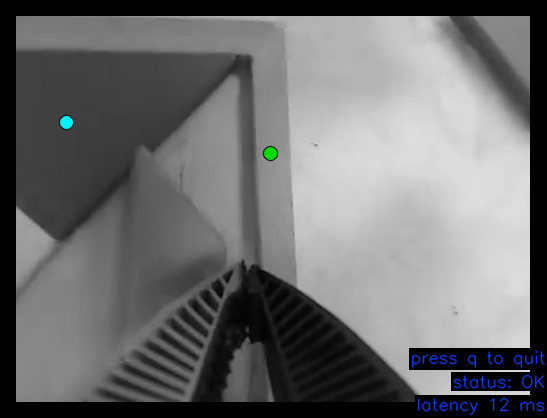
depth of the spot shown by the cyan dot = 12.4 cm
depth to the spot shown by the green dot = 13.4 cm
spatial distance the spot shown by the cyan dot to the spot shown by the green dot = 5.5 cm
